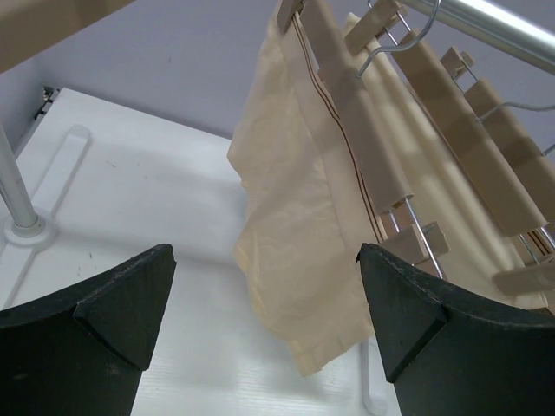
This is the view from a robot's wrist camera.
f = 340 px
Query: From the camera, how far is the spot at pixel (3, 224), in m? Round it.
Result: I'd say 0.45 m.
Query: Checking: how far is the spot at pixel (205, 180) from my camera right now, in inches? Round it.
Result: Roughly 24 in.
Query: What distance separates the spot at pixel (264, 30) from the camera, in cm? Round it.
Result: It's 49 cm away.
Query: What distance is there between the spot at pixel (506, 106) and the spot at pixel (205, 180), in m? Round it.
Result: Just about 0.46 m.
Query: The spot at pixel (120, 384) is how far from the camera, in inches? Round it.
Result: I'd estimate 4 in.
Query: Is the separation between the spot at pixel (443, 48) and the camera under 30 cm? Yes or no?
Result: No
